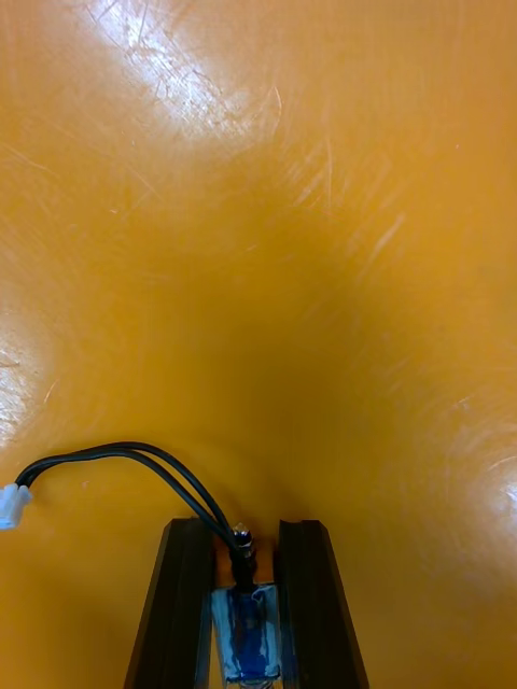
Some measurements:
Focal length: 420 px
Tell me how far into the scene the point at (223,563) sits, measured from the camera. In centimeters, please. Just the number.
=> 9.6
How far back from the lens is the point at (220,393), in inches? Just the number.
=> 3.7
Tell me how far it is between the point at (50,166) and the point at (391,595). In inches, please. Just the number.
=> 5.0
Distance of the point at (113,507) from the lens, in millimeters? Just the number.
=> 102
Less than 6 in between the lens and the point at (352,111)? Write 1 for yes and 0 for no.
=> 1
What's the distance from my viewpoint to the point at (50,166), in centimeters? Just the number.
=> 8.3
